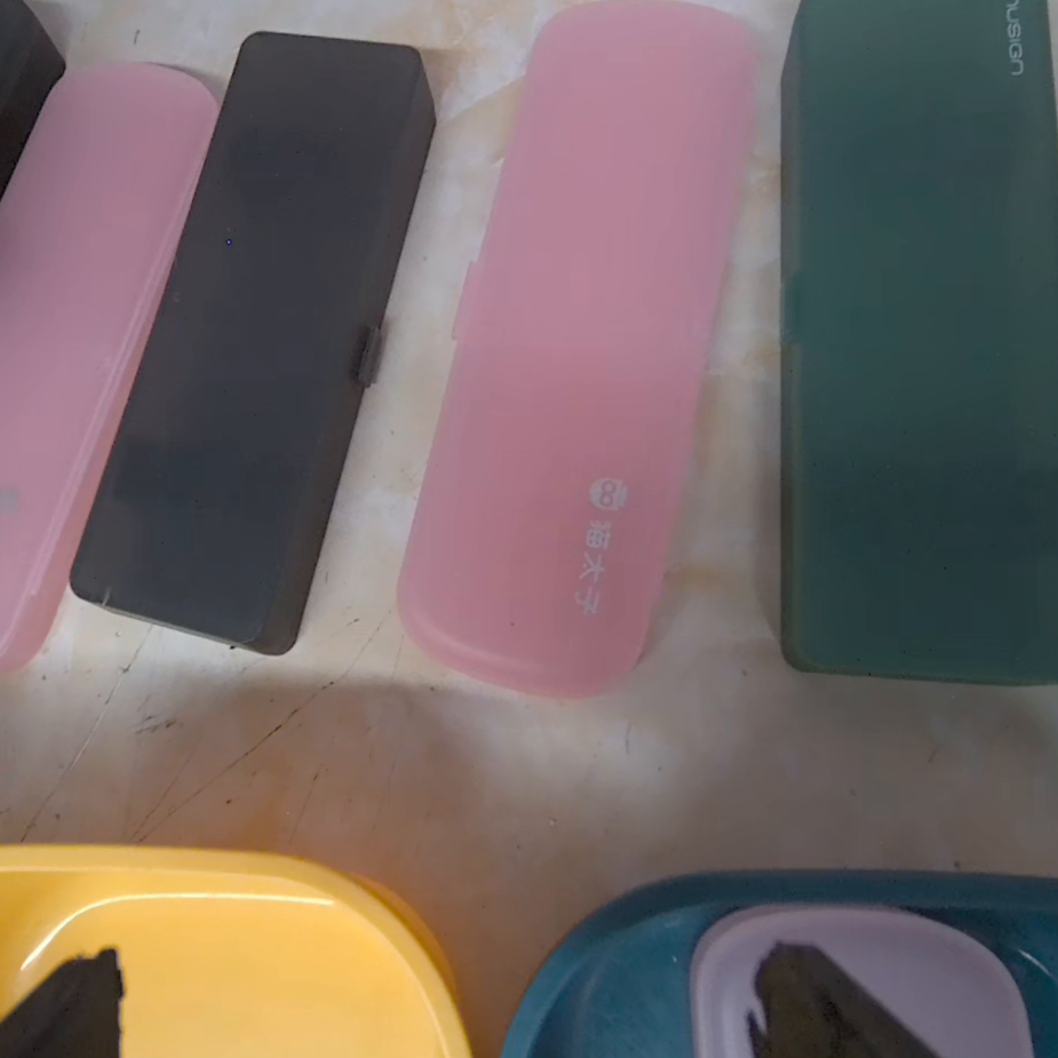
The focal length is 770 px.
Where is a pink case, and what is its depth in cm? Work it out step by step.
Position in the image: (556, 468)
Endpoints: (509, 685), (655, 1)
Size in pixels = sqrt((655 - 509)^2 + (685 - 1)^2) = 699 px
Physical size ≈ 22.5 cm
Distance = focal length * physical size / size in pixels = 770 * 22.5 / 699 = 24.8 cm
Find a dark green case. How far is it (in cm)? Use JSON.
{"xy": [938, 554], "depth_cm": 20.7}
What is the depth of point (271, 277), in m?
0.26
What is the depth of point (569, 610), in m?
0.23
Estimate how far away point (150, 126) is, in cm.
30.1
